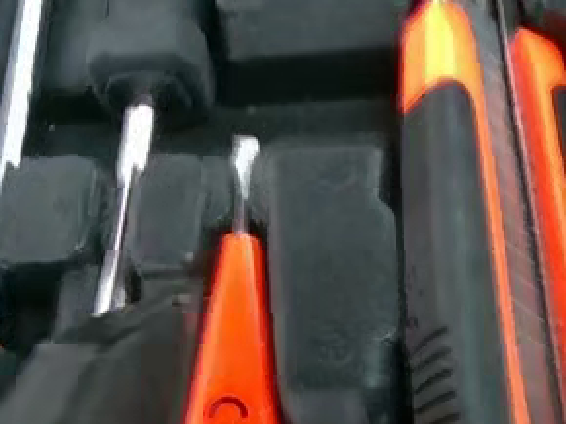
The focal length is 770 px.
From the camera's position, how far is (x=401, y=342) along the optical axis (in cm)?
11.1

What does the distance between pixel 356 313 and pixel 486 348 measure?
2.6cm

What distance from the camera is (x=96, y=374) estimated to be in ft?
0.249

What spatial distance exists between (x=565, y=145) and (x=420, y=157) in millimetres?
25

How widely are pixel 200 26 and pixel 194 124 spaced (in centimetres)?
1.8

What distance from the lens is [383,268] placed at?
11.7 centimetres

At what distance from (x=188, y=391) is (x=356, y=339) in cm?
2.5

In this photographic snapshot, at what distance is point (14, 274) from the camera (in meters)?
0.130

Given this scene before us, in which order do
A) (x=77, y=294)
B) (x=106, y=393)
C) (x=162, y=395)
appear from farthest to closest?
(x=77, y=294), (x=162, y=395), (x=106, y=393)

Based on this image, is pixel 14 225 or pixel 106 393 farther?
pixel 14 225

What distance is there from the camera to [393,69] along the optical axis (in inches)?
5.48

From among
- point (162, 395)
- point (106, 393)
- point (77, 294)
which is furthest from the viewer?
point (77, 294)

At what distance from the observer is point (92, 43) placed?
0.476ft

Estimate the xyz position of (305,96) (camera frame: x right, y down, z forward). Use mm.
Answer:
(4, -21, 144)

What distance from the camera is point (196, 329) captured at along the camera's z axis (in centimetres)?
11.2

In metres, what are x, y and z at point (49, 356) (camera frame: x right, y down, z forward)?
(-0.023, 0.015, 0.081)

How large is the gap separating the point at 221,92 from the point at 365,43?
0.028 m

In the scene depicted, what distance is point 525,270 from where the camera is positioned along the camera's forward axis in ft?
0.354

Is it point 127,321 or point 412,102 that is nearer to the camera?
point 127,321

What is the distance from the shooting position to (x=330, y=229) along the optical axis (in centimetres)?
12.1

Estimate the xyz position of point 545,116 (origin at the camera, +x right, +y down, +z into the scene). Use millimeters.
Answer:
(42, -15, 120)

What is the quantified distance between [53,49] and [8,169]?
1.15 inches
